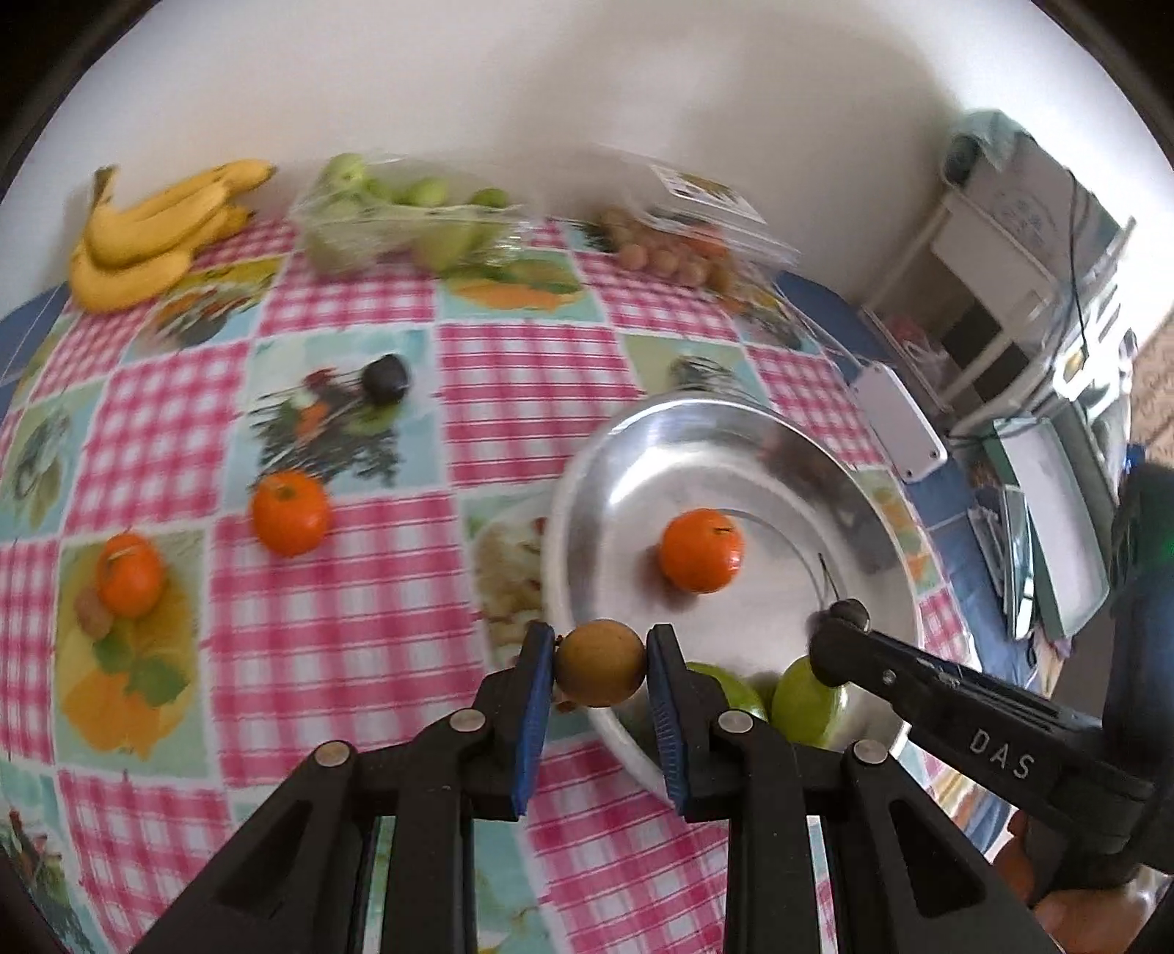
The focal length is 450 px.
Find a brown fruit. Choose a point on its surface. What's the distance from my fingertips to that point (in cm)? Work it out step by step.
Where the fingertips would meet: at (593, 634), depth: about 13.1 cm
Brown fruit: at (601, 664), depth: about 10.7 cm
Forward = object depth - fingertip depth = 10.7 - 13.1 = -2.4 cm
Right of the fingertips: about 0.2 cm
Down from the fingertips: about 0.2 cm
Straight-line distance = sqrt(forward^2 + right^2 + down^2) = sqrt((-2.4)^2 + 0.2^2 + 0.2^2) = 2.4 cm
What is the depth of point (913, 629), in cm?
22.2
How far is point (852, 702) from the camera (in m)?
0.218
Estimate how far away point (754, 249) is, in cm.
33.3
